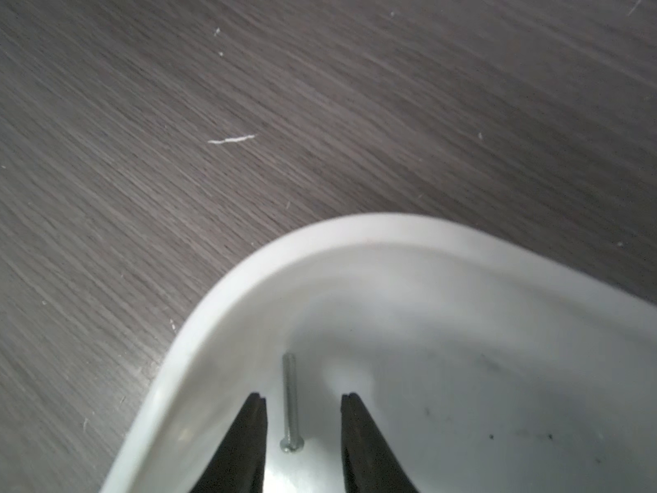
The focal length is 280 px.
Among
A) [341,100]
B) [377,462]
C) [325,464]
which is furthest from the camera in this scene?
[341,100]

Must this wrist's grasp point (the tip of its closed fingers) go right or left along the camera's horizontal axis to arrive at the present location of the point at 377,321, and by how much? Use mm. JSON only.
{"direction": "right", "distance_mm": 24}

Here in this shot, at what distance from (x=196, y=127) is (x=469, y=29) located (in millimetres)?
134

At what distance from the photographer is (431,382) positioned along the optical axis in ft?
0.361

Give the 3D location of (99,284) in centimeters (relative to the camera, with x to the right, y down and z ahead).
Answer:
(-10.6, 1.6, 12.1)

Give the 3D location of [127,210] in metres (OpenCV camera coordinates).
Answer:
(-0.096, -0.016, 0.125)

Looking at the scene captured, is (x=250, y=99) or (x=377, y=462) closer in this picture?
(x=377, y=462)

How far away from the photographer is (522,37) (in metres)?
0.129

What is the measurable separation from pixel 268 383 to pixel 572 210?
139 mm

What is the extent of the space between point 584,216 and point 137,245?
192mm

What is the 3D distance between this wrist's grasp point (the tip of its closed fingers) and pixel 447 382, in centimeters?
5.3

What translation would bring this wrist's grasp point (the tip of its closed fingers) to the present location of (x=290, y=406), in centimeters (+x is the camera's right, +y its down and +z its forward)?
(-1.0, 0.8, 1.4)

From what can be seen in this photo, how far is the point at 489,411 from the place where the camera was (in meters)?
0.108

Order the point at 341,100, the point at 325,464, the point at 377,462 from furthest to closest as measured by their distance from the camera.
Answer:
the point at 341,100, the point at 325,464, the point at 377,462

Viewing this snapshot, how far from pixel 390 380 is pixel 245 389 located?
0.191 ft

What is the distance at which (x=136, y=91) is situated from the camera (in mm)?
133

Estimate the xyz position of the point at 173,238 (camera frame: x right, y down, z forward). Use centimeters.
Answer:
(-7.1, -0.4, 12.3)

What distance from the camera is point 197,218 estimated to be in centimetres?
12.3

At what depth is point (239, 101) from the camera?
0.427ft

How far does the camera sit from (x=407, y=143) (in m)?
0.124

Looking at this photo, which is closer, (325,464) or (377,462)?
(377,462)

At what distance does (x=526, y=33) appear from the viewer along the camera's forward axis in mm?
129

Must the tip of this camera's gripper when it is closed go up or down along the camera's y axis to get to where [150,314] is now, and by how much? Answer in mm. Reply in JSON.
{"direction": "up", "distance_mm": 23}

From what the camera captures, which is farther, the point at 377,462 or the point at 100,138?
the point at 100,138

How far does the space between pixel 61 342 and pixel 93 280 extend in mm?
29

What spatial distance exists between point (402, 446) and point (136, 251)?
137 mm

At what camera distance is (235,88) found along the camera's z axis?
131 millimetres
